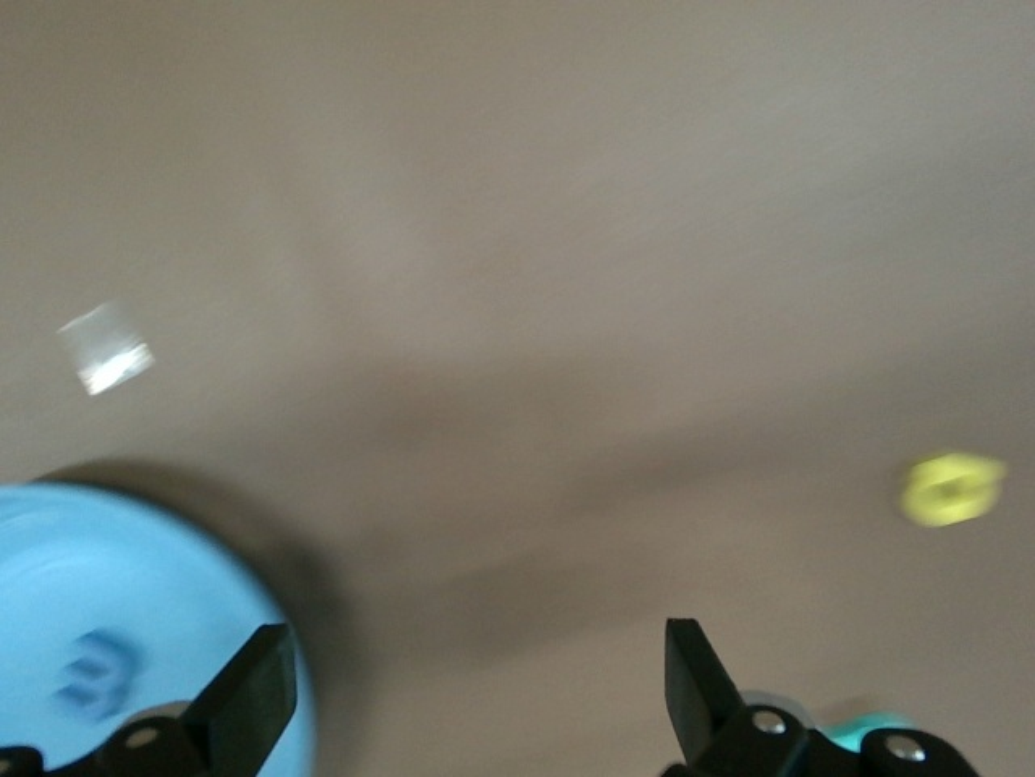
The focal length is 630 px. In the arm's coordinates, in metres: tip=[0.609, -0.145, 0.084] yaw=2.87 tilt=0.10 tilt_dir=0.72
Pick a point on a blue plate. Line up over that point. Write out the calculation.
Blue plate: at (126, 607)
Where the gripper would land: (509, 511)
Offset right in the picture: about -0.161 m
Offset up in the picture: about -0.040 m
Picture right, in the arm's axes = (cos(yaw), sin(yaw)) = (cos(2.87), sin(2.87)) = (-0.963, 0.268)
Picture up, in the arm's axes = (-sin(yaw), cos(yaw)) = (-0.268, -0.963)
Move = offset right * picture right + offset up * picture up = -0.161 * (-0.963, 0.268) + (-0.040) * (-0.268, -0.963) = (0.166, -0.005) m
Goal = tip + move = (0.609, -0.145) + (0.166, -0.005) = (0.775, -0.150) m
Length of the move = sqrt(0.166^2 + (-0.005)^2) = 0.166 m
Lined up to begin with (within 0.02 m)? 0.166 >= 0.02, so no
